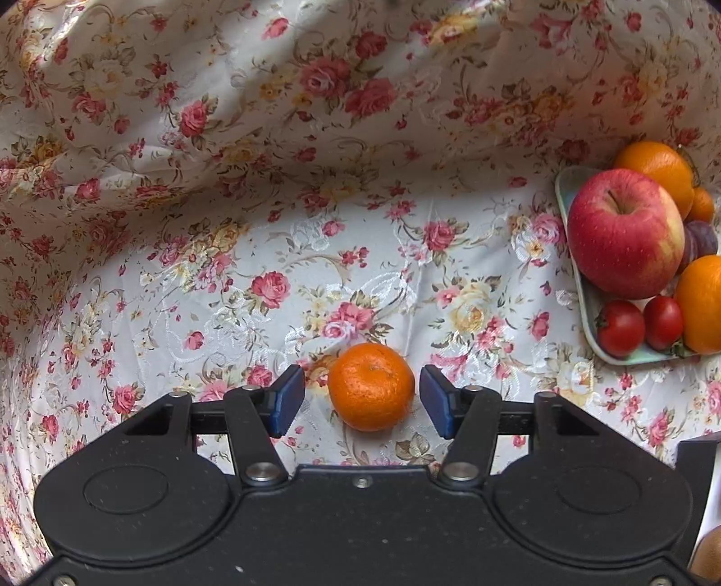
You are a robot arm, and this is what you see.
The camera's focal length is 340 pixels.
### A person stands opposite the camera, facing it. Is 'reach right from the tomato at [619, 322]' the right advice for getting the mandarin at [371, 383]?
Yes

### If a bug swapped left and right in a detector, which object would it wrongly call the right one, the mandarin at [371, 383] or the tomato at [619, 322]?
The mandarin

